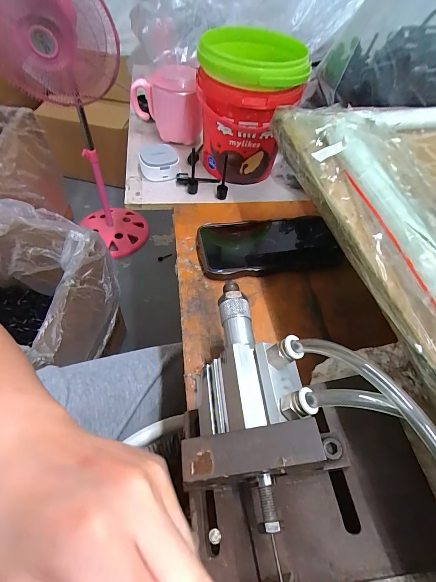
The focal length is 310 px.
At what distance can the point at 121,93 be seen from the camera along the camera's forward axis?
1384 mm

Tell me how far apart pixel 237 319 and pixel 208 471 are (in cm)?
10.6

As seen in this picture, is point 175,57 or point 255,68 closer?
point 255,68

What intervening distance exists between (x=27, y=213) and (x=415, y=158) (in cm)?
84.9

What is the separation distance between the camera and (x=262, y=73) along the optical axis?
341 millimetres

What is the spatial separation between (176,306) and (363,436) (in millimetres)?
1031

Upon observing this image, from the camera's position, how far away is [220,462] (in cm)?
15.4

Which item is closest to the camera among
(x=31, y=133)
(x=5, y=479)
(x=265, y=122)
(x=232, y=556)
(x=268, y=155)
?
(x=5, y=479)

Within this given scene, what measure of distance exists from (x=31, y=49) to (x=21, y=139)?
33.8 centimetres

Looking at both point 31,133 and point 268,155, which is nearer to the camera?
point 268,155

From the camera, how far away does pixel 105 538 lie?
106 mm

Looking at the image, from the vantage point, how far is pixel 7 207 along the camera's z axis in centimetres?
70.9

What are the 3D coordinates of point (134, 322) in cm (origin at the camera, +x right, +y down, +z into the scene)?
(-33.3, 12.5, 124.4)

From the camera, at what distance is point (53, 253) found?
2.421 feet

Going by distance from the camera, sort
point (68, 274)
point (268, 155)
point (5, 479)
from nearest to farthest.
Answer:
1. point (5, 479)
2. point (268, 155)
3. point (68, 274)

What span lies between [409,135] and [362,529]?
1.025 ft

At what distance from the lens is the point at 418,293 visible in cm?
16.8

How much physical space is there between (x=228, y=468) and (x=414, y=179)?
241mm

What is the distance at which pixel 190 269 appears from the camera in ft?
1.16

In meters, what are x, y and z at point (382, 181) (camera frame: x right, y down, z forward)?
(0.115, -0.076, 0.219)

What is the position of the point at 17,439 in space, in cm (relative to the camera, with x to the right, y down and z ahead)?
(-9.7, 7.1, 15.1)

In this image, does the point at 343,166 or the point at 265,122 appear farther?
the point at 265,122

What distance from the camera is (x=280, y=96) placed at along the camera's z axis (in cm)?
36.5
